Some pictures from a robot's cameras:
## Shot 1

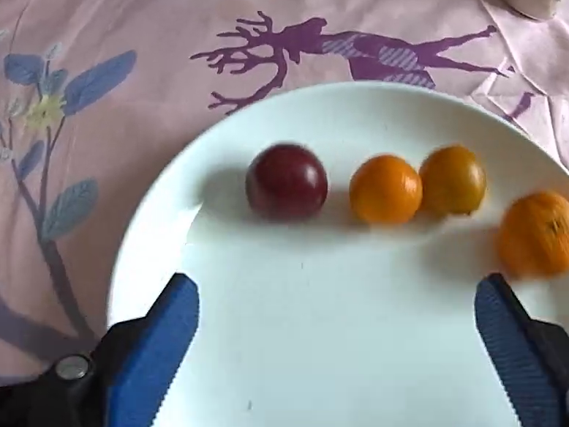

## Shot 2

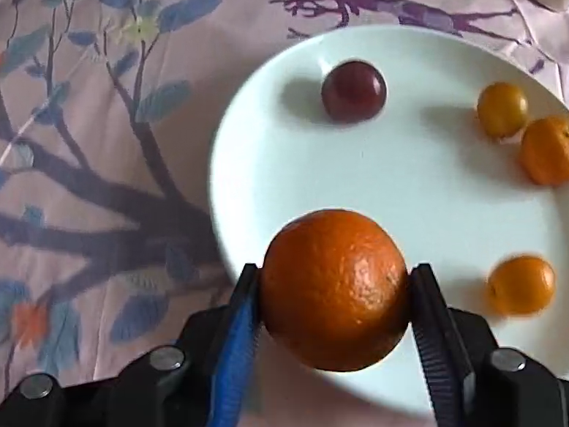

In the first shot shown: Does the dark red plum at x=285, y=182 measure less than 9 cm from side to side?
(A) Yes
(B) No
A
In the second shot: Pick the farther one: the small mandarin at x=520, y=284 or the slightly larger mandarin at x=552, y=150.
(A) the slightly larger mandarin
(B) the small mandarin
A
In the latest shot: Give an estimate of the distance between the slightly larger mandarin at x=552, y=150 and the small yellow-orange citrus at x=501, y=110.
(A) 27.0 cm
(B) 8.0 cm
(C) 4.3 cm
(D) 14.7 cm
C
